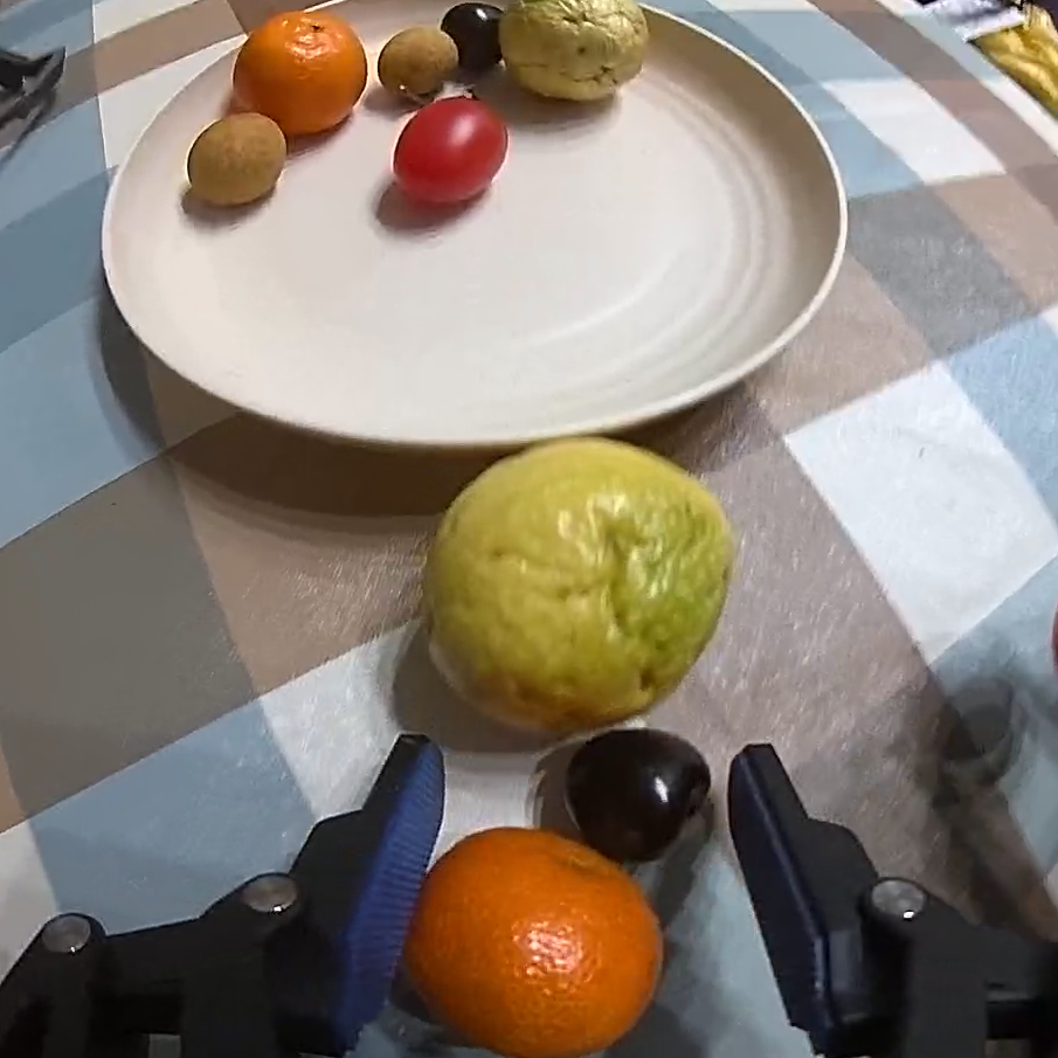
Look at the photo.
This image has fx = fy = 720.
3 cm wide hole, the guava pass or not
no
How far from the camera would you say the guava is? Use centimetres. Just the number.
11.9
